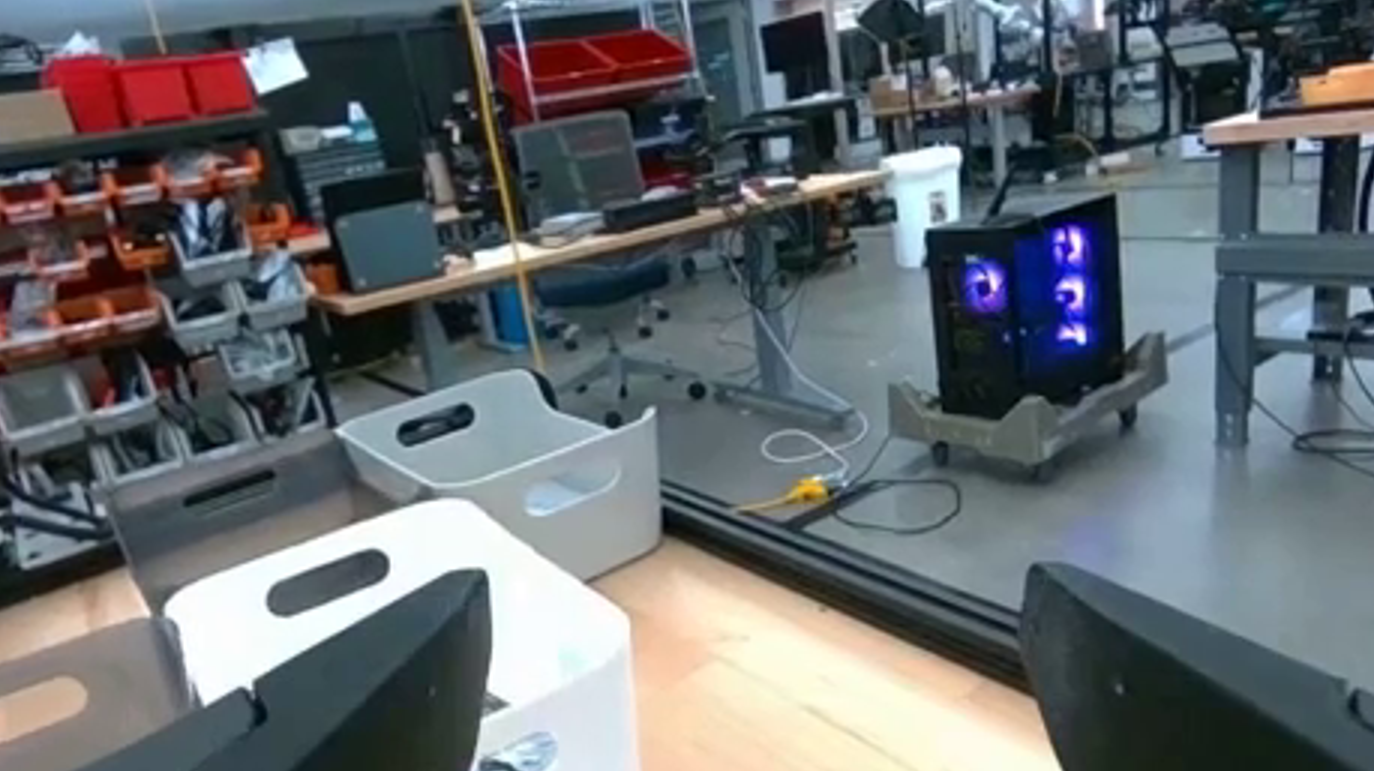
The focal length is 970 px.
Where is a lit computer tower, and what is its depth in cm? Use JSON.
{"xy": [1039, 298], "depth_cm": 250.0}
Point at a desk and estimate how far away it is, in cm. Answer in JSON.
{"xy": [685, 223], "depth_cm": 268.5}
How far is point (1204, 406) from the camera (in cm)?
265.8
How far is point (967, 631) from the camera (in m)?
0.42
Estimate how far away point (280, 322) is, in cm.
219.0
